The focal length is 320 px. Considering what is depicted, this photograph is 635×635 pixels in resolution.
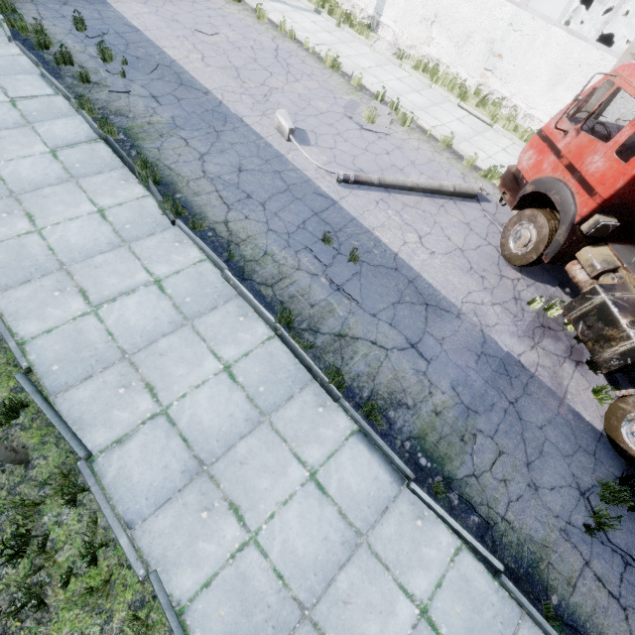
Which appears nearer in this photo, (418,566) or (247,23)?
(418,566)

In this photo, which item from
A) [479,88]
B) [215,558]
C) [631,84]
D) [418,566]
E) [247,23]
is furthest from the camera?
[479,88]

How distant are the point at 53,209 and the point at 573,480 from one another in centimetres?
1006

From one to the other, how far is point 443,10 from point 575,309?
13766mm

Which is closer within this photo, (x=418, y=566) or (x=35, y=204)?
(x=418, y=566)

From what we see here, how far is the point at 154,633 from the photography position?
124 inches

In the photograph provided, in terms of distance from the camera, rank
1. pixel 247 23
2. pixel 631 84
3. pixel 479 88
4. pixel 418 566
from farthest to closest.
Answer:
1. pixel 479 88
2. pixel 247 23
3. pixel 631 84
4. pixel 418 566

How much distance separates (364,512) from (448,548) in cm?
123

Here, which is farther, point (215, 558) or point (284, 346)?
point (284, 346)

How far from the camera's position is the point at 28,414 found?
13.2 ft

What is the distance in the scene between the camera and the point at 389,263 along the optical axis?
22.6 feet

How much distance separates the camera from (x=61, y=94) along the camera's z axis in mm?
7500

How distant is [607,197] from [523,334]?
9.14 ft

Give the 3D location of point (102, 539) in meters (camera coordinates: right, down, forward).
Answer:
(-2.41, 2.49, 3.56)

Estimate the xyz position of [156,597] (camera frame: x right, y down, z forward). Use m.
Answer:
(-1.73, 3.01, 3.41)

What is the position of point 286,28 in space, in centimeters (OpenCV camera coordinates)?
(-123, -1136, 1247)

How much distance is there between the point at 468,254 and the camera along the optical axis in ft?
25.0

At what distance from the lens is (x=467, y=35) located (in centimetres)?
1243

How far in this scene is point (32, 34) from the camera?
338 inches

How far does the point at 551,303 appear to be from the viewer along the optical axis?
23.3 feet

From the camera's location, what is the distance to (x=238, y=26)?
11797mm

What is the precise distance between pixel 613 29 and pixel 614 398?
29.1 m

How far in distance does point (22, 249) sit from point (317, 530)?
20.6 feet
